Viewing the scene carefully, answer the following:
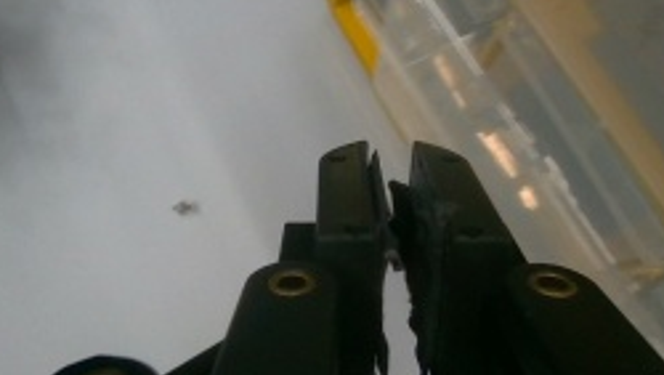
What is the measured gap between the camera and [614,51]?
0.189 meters

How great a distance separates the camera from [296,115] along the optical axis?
1.421 ft

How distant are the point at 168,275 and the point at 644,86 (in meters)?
0.319

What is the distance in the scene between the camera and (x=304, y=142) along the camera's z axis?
1.408 feet

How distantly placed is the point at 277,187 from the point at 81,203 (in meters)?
0.140

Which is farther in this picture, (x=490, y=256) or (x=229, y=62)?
(x=229, y=62)

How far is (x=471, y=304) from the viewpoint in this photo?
0.253ft

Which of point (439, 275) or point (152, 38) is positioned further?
point (152, 38)

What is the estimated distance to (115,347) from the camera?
15.37 inches

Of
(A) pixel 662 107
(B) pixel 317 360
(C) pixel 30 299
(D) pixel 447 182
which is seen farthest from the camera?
(C) pixel 30 299

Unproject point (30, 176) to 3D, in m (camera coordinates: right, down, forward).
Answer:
(-0.216, -0.008, 0.412)

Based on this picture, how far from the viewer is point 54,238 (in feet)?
1.324

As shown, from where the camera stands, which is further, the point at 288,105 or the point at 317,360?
the point at 288,105

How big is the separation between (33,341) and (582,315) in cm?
40.4

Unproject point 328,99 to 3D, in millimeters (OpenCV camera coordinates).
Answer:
(-3, -67, 437)

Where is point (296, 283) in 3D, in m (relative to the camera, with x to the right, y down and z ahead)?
(-0.005, 0.012, 0.073)

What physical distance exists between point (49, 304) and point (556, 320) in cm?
39.9

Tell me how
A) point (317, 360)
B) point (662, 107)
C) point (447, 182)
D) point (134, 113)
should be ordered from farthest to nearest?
1. point (134, 113)
2. point (662, 107)
3. point (447, 182)
4. point (317, 360)

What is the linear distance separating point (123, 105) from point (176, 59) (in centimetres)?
5.3

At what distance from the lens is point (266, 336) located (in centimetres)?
6.3

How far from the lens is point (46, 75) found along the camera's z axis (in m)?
0.430

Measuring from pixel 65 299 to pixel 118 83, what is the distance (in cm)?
16.0

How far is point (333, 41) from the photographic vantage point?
448 mm
